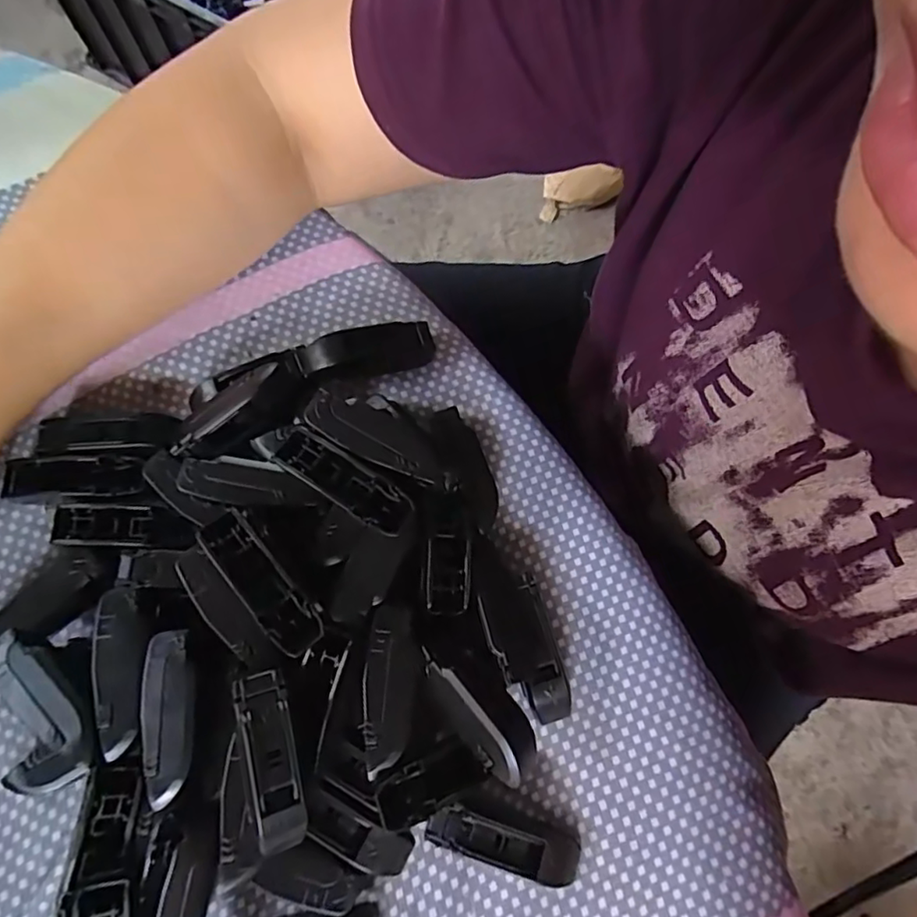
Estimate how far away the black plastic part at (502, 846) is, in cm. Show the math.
Opposite edges: (430, 817), (576, 872)
Real span ≈ 5.6 cm
Span in pixels = √((576 − 430)² + (872 − 817)²) = 156 px
Focal length ≈ 590 px
Distance from the camera = focal length × real span ÷ span in pixels = 590 × 5.6 ÷ 156 = 21.2 cm
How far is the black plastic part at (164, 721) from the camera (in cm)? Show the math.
Opposite edges: (165, 631), (165, 807)
Real span ≈ 5.9 cm
Span in pixels = 807 − 631 = 176 px
Distance from the camera = focal length × real span ÷ span in pixels = 590 × 5.9 ÷ 176 = 19.8 cm
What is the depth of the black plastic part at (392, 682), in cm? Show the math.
Opposite edges: (398, 605), (373, 780)
Real span ≈ 6.0 cm
Span in pixels = √((398 − 373)² + (780 − 605)²) = 177 px
Distance from the camera = focal length × real span ÷ span in pixels = 590 × 6.0 ÷ 177 = 20.0 cm
